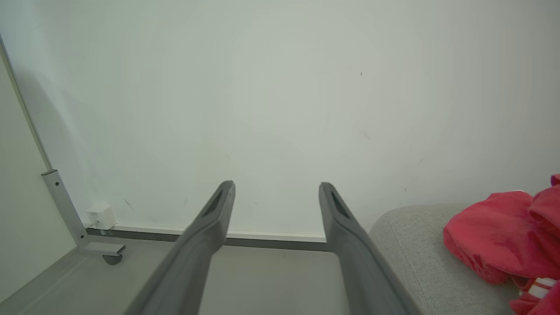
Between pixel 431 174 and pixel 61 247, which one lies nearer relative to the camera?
pixel 431 174

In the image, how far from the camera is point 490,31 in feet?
1.516

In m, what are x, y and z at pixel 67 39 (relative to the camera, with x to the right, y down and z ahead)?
(-0.676, -0.431, 0.644)

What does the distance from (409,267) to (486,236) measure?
109mm

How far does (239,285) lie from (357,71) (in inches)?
28.48

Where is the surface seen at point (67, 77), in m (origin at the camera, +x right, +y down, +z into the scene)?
(-0.724, -0.330, 0.698)

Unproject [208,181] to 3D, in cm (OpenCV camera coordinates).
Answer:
(-24.8, 2.6, 76.0)

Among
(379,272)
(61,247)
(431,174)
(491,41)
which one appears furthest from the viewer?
(61,247)

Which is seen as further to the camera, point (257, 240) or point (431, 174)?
point (257, 240)

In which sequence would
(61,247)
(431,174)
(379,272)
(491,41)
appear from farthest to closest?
(61,247), (431,174), (491,41), (379,272)

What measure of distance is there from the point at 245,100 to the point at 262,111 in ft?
0.199

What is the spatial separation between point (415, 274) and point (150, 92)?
2.665ft

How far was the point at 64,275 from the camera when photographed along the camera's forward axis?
2.463 ft

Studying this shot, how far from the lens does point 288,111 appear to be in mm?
620

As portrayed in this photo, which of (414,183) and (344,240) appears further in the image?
(414,183)

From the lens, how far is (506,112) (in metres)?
0.519

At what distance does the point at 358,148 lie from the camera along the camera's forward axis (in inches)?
24.59

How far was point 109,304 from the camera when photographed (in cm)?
64.9

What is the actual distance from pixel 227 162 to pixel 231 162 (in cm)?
1.3

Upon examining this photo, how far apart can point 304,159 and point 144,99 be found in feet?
1.799

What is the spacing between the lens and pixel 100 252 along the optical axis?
77.1 cm

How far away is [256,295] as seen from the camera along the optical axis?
0.648 metres

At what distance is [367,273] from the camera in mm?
65
